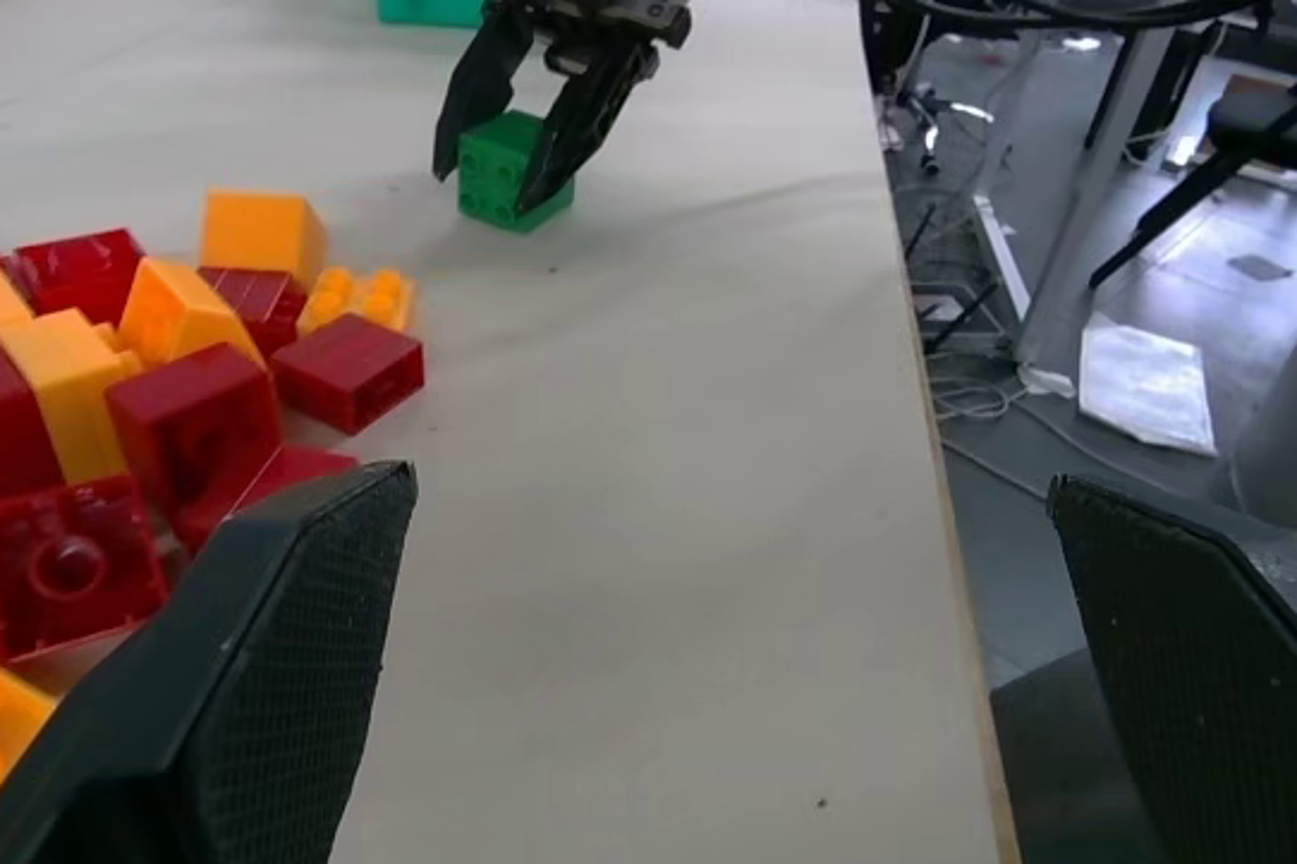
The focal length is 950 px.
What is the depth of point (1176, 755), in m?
0.078
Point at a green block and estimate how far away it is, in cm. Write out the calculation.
Position in the image: (494, 151)
Opposite edges: (479, 128), (535, 229)
Span in the image = √((535 − 479)² + (229 − 128)²) = 115 px
True span ≈ 4.3 cm
Distance from the camera = focal length × true span ÷ span in the image = 950 × 4.3 ÷ 115 = 35.5 cm
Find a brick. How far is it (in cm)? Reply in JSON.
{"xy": [350, 367], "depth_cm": 25.5}
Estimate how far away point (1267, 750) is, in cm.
6.7
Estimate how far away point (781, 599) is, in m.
0.229
